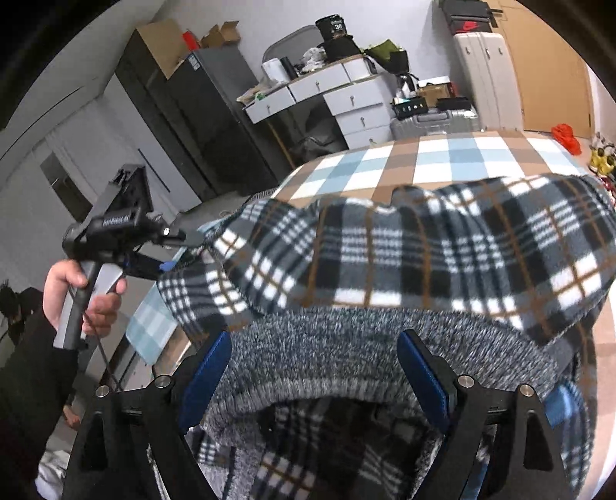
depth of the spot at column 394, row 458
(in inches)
4 inches.
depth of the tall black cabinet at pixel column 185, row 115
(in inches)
58 inches.
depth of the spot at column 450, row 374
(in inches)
3 inches.
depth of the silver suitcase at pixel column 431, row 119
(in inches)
31 inches.
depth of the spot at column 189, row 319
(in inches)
7 inches.
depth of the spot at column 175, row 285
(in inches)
8 inches.
